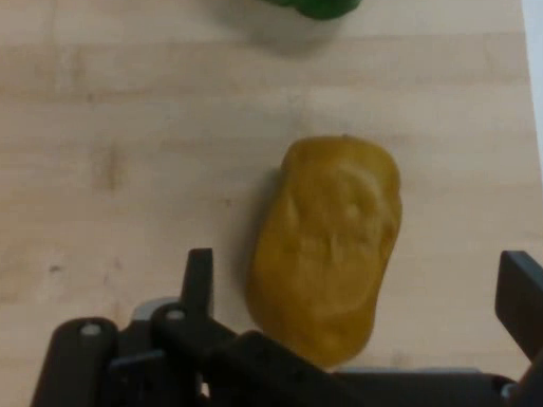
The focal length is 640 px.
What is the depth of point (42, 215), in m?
0.296
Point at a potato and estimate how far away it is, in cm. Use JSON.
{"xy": [330, 242], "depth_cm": 24.5}
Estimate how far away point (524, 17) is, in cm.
30.7
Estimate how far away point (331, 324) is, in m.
0.239
